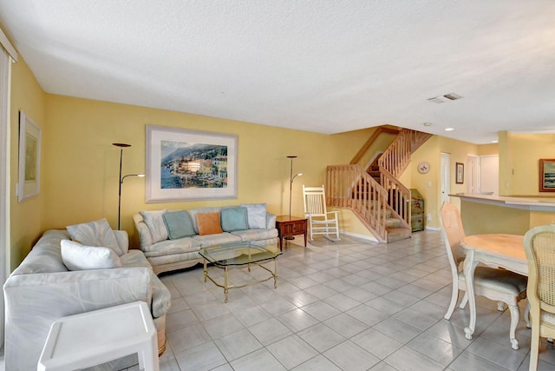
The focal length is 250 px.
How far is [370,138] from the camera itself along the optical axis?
7.33 metres

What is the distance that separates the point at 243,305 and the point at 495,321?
250 centimetres

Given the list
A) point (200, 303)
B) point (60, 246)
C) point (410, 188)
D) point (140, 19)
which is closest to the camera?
point (140, 19)

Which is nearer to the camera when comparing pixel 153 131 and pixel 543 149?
pixel 153 131

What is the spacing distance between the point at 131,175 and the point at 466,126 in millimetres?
6389

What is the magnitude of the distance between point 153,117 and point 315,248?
375cm

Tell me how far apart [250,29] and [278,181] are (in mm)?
3897

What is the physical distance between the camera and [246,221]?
4.65 meters

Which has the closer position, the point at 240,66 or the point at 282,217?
the point at 240,66

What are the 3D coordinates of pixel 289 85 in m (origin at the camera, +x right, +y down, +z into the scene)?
(0.14, -1.21, 3.10)

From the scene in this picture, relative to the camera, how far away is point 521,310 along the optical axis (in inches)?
107

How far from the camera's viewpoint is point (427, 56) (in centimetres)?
231

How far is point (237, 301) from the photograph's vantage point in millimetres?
2836

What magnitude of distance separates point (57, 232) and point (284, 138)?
4.20 m

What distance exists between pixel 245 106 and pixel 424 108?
9.17 feet

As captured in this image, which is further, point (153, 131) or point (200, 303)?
point (153, 131)

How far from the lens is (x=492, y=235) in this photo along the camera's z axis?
268cm

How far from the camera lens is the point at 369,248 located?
16.6 feet

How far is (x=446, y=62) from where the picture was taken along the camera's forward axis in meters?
2.43

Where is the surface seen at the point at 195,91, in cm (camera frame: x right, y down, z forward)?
(-108, -123, 335)

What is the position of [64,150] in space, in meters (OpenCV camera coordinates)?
(-2.94, -0.48, 3.52)

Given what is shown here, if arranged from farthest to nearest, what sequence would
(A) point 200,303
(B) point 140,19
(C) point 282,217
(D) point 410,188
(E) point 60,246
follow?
(D) point 410,188
(C) point 282,217
(A) point 200,303
(E) point 60,246
(B) point 140,19

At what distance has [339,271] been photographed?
12.4 ft
